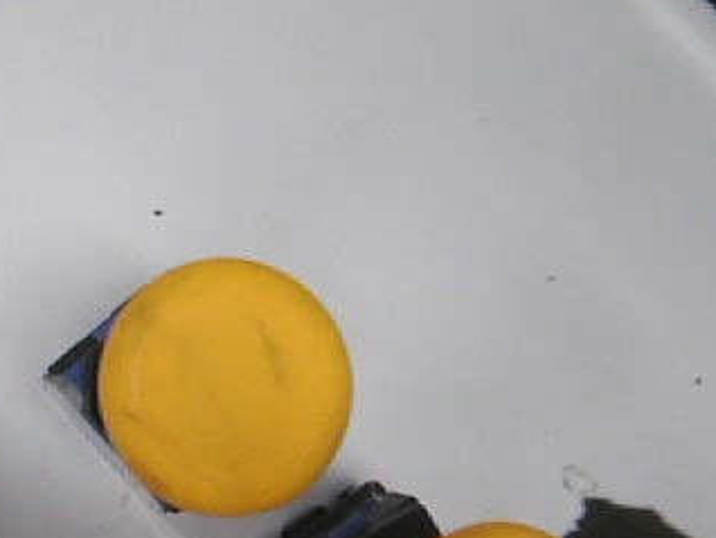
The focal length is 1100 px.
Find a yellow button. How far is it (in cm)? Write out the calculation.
Location: (224, 361)
Endpoints: (225, 259), (225, 514)
Apparent size = 514 - 259 = 255 px
Actual size ≈ 3.8 cm
Distance = focal length * actual size / apparent size = 1100 * 3.8 / 255 = 16.4 cm
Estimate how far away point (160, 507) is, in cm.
23.0
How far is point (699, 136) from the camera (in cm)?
27.4
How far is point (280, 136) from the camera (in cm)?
24.7
